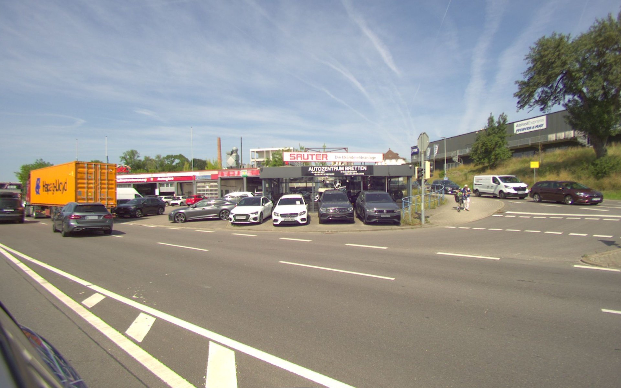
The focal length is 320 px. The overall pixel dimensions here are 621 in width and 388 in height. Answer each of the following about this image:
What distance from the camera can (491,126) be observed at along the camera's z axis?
165 ft

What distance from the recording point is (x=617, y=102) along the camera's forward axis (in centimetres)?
2877

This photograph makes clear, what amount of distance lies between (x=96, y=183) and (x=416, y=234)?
19.4 meters

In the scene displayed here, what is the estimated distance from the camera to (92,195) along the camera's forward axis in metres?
20.3

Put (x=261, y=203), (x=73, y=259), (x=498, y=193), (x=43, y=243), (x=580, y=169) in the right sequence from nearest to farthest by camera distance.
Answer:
(x=73, y=259)
(x=43, y=243)
(x=261, y=203)
(x=498, y=193)
(x=580, y=169)

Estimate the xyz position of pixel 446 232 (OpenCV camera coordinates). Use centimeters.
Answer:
(597, 164, 1366)

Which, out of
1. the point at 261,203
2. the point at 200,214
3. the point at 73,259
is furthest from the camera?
the point at 200,214

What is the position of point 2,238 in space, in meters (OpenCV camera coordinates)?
(-12.56, 1.84, 13.37)

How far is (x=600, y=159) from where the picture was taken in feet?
99.3

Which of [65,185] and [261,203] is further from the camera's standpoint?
[65,185]

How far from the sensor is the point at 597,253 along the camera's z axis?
8.46 metres

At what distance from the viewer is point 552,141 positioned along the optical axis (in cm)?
4987

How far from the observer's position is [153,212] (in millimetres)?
28412

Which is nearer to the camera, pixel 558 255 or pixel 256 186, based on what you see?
pixel 558 255

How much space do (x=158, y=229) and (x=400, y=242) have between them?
45.5 ft

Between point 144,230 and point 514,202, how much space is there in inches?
969

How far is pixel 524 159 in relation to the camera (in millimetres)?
46348

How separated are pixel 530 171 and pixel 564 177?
29.1 feet

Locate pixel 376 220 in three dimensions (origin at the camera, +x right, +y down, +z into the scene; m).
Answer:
(3.52, 1.34, 16.10)

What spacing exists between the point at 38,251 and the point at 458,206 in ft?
64.9

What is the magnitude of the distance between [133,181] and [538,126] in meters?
69.5

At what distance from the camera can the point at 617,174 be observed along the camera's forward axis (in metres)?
27.4

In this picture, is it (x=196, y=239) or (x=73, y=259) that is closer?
(x=73, y=259)
